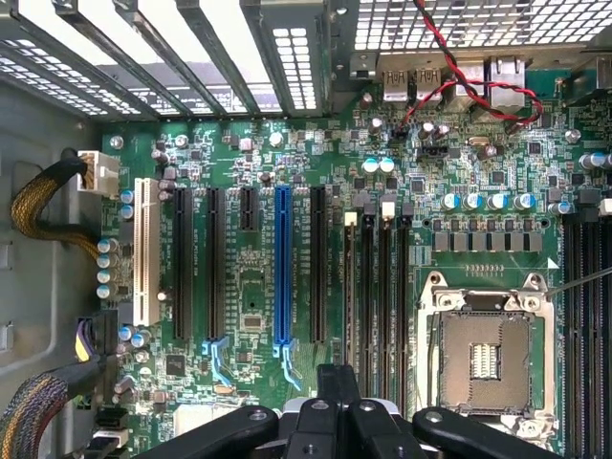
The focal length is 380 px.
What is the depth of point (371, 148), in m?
0.223
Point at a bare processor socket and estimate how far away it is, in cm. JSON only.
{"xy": [483, 360], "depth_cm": 21.5}
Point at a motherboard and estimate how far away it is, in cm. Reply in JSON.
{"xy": [478, 163], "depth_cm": 21.8}
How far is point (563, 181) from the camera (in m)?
0.214
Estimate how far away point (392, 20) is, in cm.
16.1
